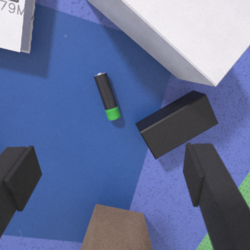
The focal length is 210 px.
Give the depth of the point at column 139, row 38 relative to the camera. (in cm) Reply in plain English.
Along the camera's viewing axis, the point at column 139, row 38 is 19.6 cm out.
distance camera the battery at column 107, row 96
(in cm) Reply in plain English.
Looking through the camera, the battery at column 107, row 96 is about 22.3 cm away.
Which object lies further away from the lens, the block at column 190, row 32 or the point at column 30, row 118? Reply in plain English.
Out of the block at column 190, row 32 and the point at column 30, row 118, the one further from the camera is the point at column 30, row 118.
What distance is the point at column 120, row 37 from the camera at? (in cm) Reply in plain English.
Seen from the camera, the point at column 120, row 37 lies at a depth of 22.1 cm.
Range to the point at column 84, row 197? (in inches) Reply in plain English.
The camera sees the point at column 84, row 197 at a depth of 10.6 in.
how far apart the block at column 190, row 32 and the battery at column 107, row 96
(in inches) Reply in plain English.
The battery at column 107, row 96 lies at a distance from the block at column 190, row 32 of about 4.3 in.
